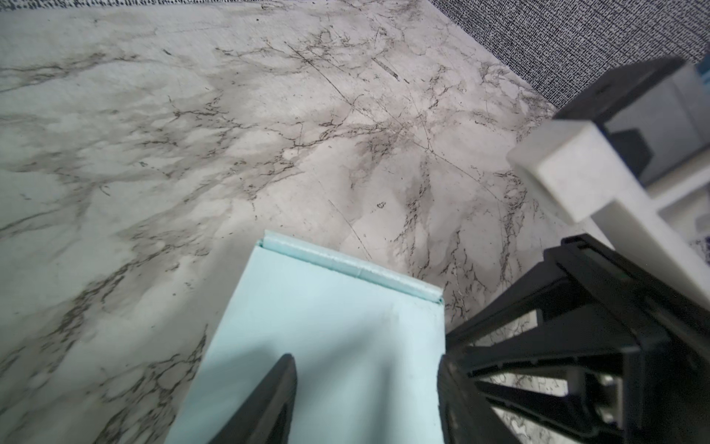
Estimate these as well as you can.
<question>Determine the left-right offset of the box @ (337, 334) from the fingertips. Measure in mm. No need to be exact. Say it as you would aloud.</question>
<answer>Left eleven millimetres</answer>
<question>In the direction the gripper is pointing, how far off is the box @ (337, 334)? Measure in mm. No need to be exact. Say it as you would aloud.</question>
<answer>Eighteen millimetres</answer>
